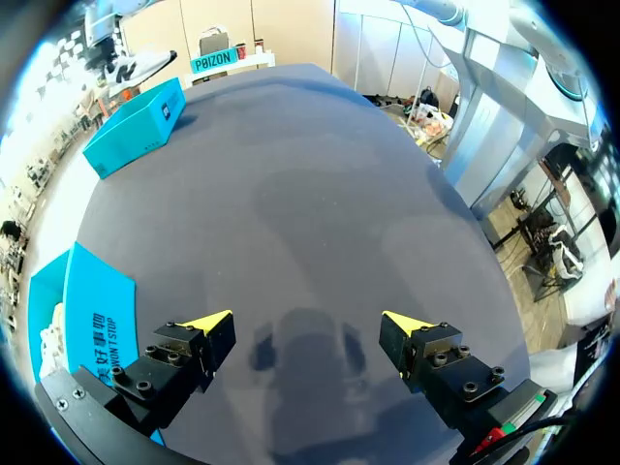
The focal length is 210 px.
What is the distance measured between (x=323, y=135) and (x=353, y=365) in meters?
0.442

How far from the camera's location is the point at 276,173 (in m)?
0.358

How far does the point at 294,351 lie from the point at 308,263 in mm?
115

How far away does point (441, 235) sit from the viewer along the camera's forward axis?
0.295 m

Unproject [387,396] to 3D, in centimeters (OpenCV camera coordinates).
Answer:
(9.8, 19.7, 18.1)

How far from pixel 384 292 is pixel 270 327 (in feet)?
0.499

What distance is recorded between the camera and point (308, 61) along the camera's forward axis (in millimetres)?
1573

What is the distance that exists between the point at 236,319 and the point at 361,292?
16.4 centimetres

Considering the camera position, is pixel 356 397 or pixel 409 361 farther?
pixel 356 397

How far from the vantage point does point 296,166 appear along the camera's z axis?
36.8 cm

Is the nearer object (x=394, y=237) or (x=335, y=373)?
(x=335, y=373)

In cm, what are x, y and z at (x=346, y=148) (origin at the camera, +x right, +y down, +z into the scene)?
(7.9, -18.6, 39.8)

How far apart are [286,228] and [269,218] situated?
32 mm

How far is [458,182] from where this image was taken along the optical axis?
58.4 centimetres

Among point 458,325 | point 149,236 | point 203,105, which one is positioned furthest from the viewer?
point 203,105

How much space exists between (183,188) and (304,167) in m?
0.245

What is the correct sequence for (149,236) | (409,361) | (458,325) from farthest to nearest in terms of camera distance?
(149,236)
(458,325)
(409,361)

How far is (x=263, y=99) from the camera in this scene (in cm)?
54.6

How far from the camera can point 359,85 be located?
6.261 ft

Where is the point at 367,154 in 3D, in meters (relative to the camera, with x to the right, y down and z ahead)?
(0.123, -0.172, 0.391)

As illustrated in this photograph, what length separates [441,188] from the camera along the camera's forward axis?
35.1 cm

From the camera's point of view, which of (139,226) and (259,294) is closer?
(259,294)

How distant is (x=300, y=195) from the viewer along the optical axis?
33.1cm
